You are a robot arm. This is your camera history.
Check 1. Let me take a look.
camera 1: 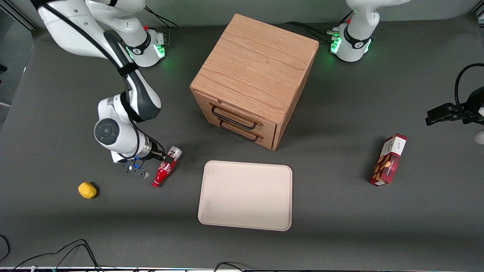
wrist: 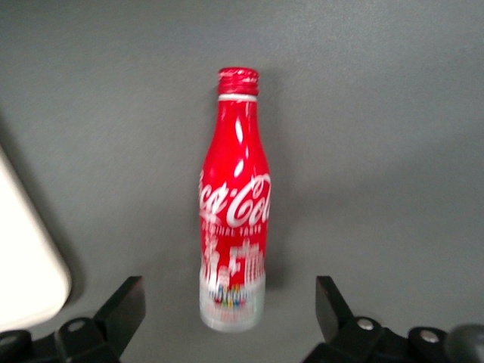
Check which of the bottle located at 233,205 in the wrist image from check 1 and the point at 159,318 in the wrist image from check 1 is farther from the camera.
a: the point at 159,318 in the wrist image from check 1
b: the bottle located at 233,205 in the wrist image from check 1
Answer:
a
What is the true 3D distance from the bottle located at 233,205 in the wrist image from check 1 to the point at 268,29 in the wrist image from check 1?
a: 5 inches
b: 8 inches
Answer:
a
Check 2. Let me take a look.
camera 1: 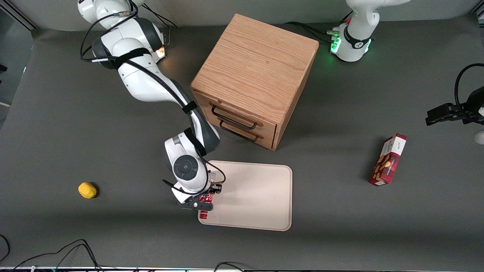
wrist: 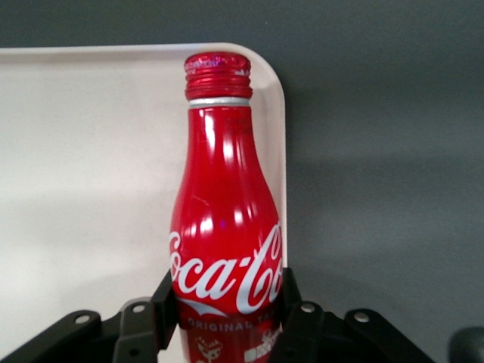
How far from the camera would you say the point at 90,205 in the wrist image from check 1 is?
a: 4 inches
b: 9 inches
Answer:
b
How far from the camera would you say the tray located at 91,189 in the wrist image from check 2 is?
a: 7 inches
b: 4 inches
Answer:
a
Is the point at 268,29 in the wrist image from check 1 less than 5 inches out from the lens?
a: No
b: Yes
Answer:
a
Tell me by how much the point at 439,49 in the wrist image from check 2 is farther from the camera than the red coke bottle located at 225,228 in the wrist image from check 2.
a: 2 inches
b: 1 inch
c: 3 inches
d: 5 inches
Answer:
c
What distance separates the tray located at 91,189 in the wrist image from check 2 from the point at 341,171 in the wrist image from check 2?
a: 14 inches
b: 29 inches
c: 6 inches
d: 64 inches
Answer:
c
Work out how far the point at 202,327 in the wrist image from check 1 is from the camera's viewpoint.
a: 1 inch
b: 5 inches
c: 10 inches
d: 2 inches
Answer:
c
